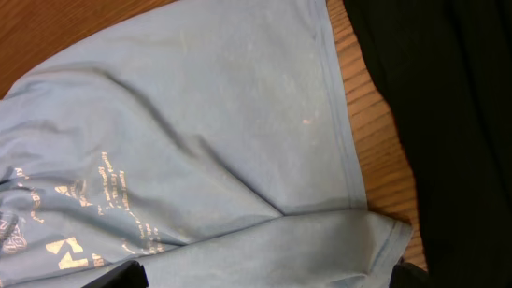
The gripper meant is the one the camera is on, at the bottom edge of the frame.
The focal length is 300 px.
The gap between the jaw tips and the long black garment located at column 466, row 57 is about 21.7 centimeters.
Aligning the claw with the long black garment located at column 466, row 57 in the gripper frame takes 14.1 centimeters right and 5.3 centimeters up.
